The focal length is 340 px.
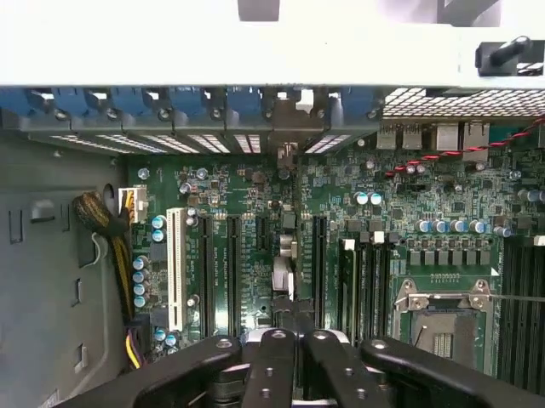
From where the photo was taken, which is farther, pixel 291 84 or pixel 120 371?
pixel 120 371

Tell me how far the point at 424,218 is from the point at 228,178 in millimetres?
145

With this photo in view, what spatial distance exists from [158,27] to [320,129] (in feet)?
0.232

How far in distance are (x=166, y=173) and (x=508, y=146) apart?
0.249 metres

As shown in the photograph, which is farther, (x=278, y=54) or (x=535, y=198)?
(x=535, y=198)

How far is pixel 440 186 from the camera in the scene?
9.58 inches

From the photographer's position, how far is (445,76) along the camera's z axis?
9.1 centimetres

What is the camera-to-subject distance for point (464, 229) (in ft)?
0.795

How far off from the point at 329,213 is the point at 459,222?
0.305 ft

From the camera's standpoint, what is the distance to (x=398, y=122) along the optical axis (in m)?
0.214

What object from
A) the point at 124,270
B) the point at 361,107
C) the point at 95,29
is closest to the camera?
the point at 95,29

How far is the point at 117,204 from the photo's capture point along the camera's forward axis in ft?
0.764

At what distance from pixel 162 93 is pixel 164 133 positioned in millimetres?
19

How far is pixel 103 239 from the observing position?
20.1 centimetres

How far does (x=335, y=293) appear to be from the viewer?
24.6cm

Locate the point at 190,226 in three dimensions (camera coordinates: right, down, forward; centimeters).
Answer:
(-5.8, 1.3, 23.8)

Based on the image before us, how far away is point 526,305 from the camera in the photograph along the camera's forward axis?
0.820 ft

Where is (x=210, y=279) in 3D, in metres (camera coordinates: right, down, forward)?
(-0.044, 0.051, 0.242)

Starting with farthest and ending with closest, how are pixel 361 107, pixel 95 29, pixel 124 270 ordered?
pixel 124 270 > pixel 361 107 > pixel 95 29

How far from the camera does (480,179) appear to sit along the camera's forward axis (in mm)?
244

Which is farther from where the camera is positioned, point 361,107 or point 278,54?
point 361,107

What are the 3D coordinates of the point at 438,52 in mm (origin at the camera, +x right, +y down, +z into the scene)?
(46, -43, 91)

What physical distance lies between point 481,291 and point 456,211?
0.208 ft
